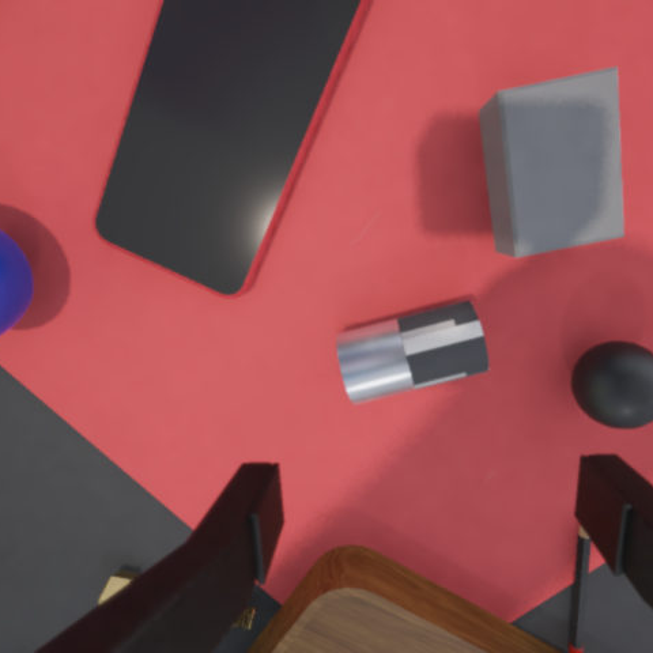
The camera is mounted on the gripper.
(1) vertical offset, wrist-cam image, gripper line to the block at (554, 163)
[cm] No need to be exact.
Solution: Up 8 centimetres.
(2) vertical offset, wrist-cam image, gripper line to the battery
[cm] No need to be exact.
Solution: Up 1 centimetre.
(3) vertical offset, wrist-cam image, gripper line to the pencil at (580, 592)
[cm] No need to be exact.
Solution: Down 14 centimetres.
